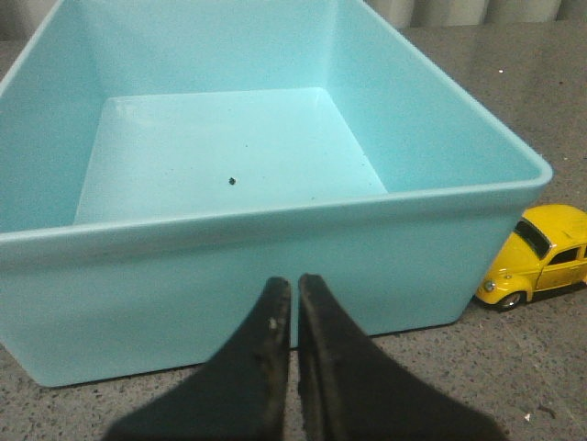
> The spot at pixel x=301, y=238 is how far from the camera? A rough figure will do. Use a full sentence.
The spot at pixel x=301, y=238 has a depth from the camera of 173 mm.
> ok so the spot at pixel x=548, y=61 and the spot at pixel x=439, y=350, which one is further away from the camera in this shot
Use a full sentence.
In terms of distance to the camera, between the spot at pixel x=548, y=61 and the spot at pixel x=439, y=350 the larger belongs to the spot at pixel x=548, y=61.
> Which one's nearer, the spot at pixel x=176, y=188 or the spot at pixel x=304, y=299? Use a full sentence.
When the spot at pixel x=176, y=188 and the spot at pixel x=304, y=299 are compared by distance to the camera, the closer is the spot at pixel x=304, y=299.
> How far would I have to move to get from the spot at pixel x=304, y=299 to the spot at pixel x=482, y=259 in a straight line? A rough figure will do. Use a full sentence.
A string stretched from the spot at pixel x=304, y=299 to the spot at pixel x=482, y=259 would measure 138 mm.
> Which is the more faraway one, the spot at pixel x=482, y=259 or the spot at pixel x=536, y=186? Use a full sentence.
In this photo, of the spot at pixel x=482, y=259 and the spot at pixel x=536, y=186, the more distant one is the spot at pixel x=482, y=259.
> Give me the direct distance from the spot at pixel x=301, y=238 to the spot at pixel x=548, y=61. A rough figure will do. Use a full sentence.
The spot at pixel x=301, y=238 and the spot at pixel x=548, y=61 sit about 517 mm from each other.
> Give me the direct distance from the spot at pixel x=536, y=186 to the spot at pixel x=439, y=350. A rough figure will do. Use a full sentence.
Going straight from the spot at pixel x=536, y=186 to the spot at pixel x=439, y=350 covers 103 mm.
